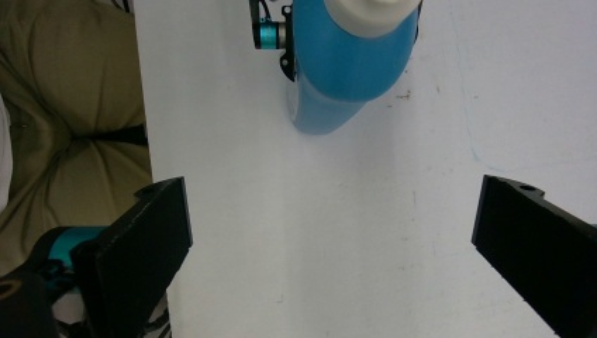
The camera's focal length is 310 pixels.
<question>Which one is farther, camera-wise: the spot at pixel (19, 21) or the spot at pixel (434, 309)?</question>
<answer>The spot at pixel (19, 21)</answer>
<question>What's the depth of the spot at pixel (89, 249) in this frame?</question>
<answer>Around 62 mm</answer>
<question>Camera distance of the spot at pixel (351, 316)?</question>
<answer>Around 280 mm</answer>
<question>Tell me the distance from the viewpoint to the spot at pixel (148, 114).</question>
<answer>Around 276 mm</answer>
